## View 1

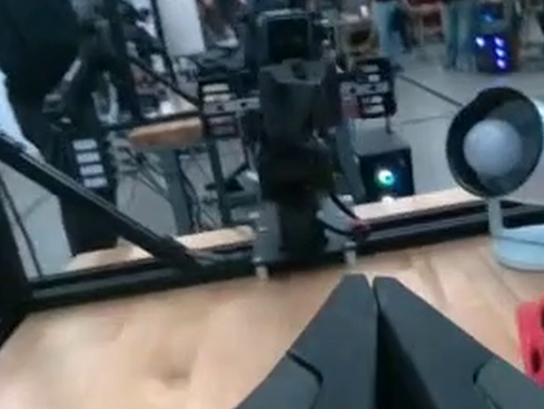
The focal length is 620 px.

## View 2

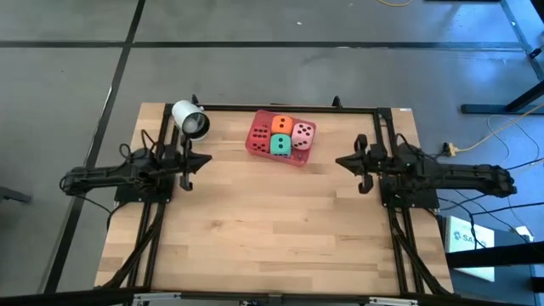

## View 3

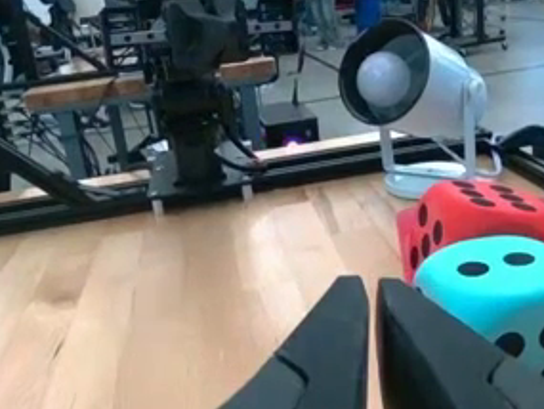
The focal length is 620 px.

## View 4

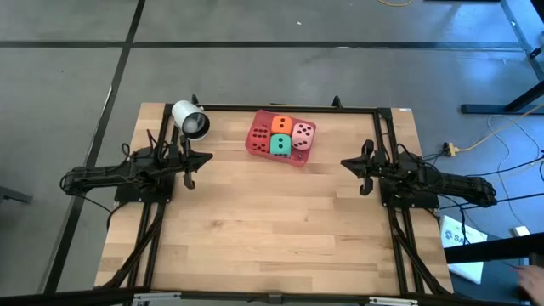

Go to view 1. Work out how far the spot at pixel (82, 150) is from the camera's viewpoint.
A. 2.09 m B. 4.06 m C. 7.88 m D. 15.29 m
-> A
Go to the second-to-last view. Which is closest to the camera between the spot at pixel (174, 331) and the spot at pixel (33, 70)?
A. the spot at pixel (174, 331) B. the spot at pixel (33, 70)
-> A
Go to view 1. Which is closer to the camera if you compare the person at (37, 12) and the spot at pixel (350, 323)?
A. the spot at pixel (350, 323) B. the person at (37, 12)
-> A
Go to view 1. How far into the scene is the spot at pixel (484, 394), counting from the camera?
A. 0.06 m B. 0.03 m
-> A
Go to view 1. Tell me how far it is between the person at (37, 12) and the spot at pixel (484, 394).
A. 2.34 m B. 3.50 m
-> A
